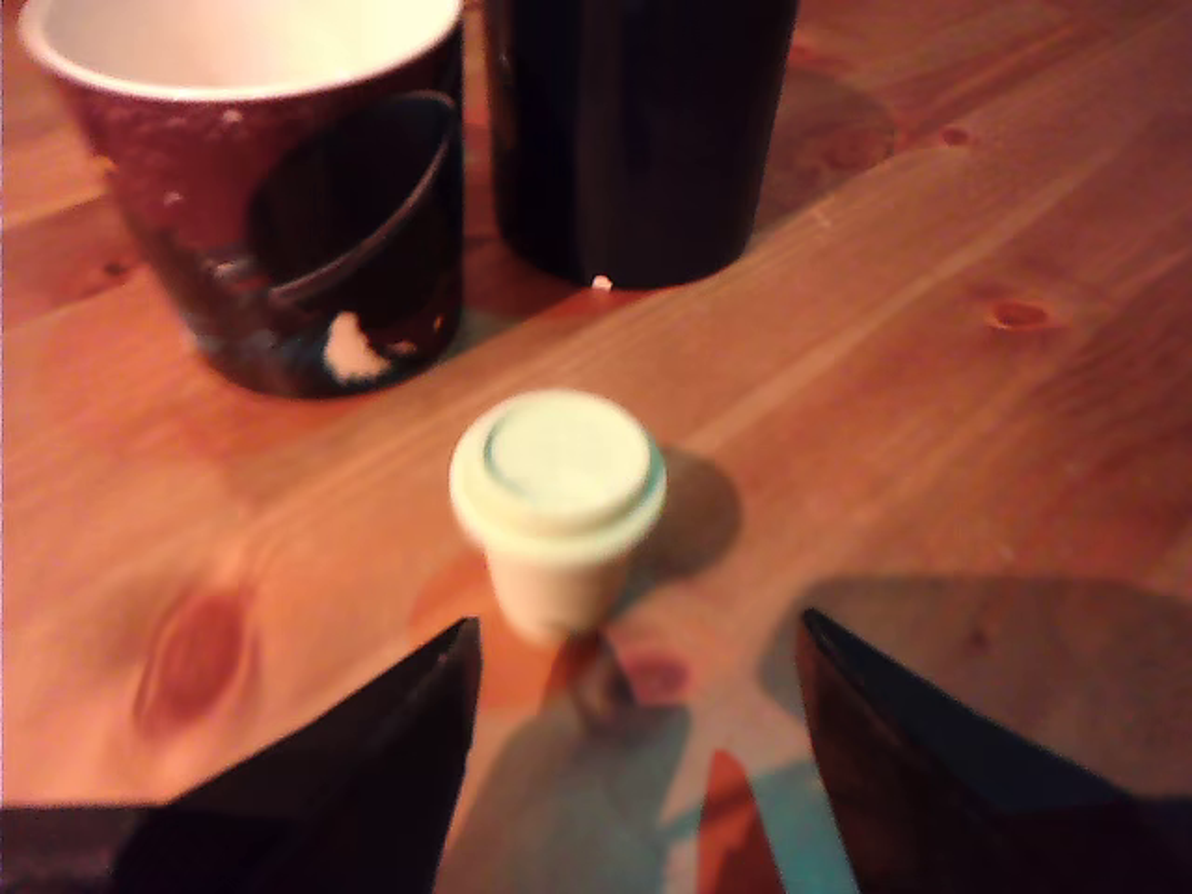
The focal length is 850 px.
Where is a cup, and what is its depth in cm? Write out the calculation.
Location: (555, 474)
Edges: (482, 547), (661, 461)
Apparent size = sqrt((661 - 482)**2 + (547 - 461)**2) = 199 px
Actual size ~ 3.4 cm
Distance = focal length * actual size / apparent size = 850 * 3.4 / 199 = 14.5 cm
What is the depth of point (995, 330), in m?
0.236
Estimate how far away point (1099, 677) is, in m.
0.166
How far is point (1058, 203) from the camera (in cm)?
28.3
